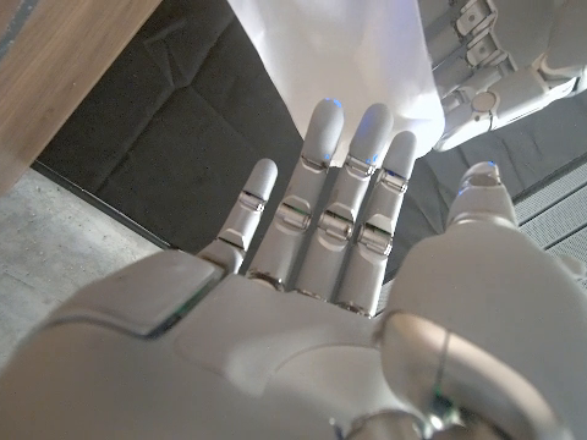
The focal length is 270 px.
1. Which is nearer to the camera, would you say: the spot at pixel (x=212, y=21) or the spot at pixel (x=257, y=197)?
spot at pixel (x=257, y=197)
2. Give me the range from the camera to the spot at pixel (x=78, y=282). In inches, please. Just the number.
27.1
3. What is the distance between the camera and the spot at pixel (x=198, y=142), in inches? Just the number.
26.0
